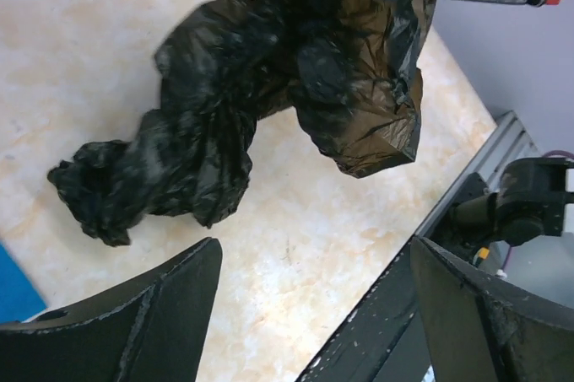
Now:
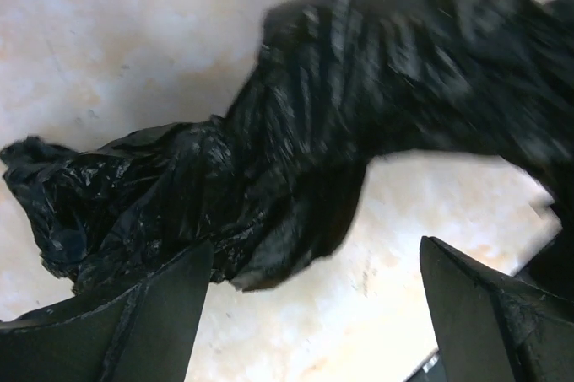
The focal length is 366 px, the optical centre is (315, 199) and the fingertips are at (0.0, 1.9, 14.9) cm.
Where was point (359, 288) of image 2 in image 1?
[285, 260]
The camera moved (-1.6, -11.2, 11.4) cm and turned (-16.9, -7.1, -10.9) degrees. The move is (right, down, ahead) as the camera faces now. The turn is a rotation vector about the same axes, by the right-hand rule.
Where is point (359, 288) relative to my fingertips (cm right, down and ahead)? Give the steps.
Same point in image 1: (285, 260)
Lens distortion: small
Corrected for the turn = (285, 260) rotated by (16.9, 7.1, 10.9) degrees = (330, 149)
Disparity in y = 149 - 288 = -139 px
Pixels from centre = 149 - 199 = -50 px
Depth = (focal length · move down - pixels from centre · move ahead) / disparity = (366 · (-11.2) - (-50) · 11.4) / (-139) = (-4099.2 - (-570)) / (-139) = -3529.2 / (-139) = 25.4 cm
Right of the camera = (x - centre x) · depth / focal length = (359 - 315) · 25.4 / 366 = 3.1 cm
Down from the camera = (y - centre y) · depth / focal length = (288 - 199) · 25.4 / 366 = 6.2 cm
From the fingertips = (right, down, depth) - fingertips = (3.1, 6.2, 25.4) - (0.0, 1.9, 14.9) = (3.1, 4.3, 10.5) cm
Between the fingers? no
